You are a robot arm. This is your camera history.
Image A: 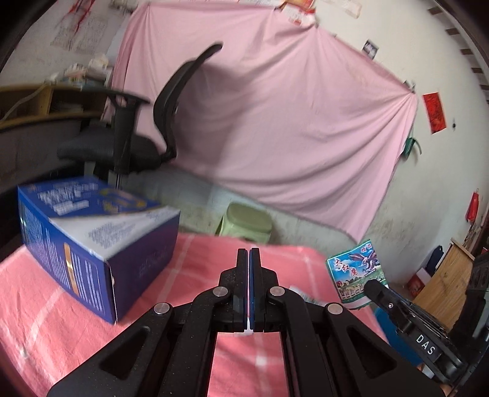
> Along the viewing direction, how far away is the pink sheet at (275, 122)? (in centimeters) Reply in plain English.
From the lens, the pink sheet at (275, 122) is about 87.1 centimetres away.
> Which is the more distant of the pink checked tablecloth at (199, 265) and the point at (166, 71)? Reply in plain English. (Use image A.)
As for the pink checked tablecloth at (199, 265) and the point at (166, 71), the farther away is the point at (166, 71).
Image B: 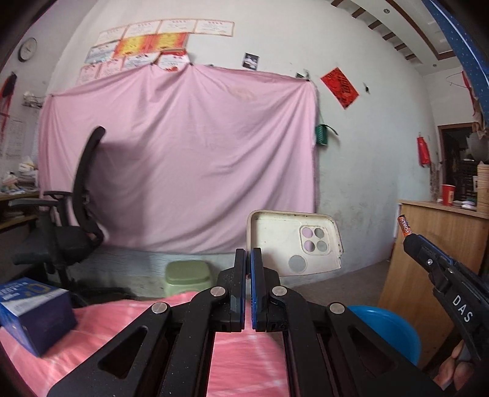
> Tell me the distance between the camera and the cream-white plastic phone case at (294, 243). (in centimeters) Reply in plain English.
The distance between the camera and the cream-white plastic phone case at (294, 243) comes out to 13.3 centimetres.
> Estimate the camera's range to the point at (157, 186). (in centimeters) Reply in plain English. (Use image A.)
From where the picture was taken, the point at (157, 186) is about 104.6 centimetres away.
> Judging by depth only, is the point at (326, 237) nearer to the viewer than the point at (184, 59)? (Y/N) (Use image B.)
Y
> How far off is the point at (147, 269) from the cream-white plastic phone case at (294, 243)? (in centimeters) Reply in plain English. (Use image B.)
The straight-line distance between the cream-white plastic phone case at (294, 243) and the point at (147, 269) is 110.6 centimetres.
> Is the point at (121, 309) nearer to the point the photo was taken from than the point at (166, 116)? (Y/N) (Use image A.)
Y
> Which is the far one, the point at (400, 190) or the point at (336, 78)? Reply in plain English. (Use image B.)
When the point at (400, 190) and the point at (336, 78) are compared by camera distance, the farther is the point at (400, 190).
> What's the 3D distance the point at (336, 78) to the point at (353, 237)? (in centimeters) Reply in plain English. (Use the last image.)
The point at (336, 78) and the point at (353, 237) are 131.9 centimetres apart.
